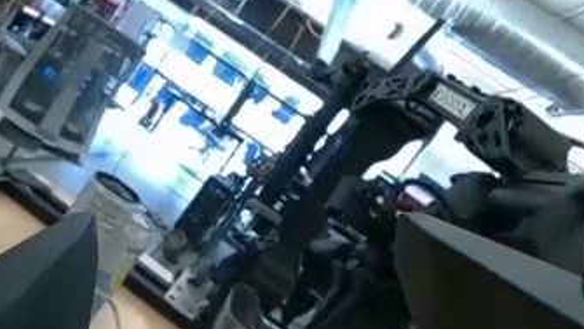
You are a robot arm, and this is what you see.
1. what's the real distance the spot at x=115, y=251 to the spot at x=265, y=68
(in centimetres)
420.9 cm.
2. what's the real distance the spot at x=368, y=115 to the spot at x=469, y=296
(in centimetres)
64.7 cm.
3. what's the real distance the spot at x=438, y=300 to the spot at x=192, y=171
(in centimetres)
447.5 cm.
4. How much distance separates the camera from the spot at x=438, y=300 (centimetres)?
9.6 cm.
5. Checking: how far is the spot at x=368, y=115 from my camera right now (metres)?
0.726 m.
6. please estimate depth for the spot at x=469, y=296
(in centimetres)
8.7 cm.
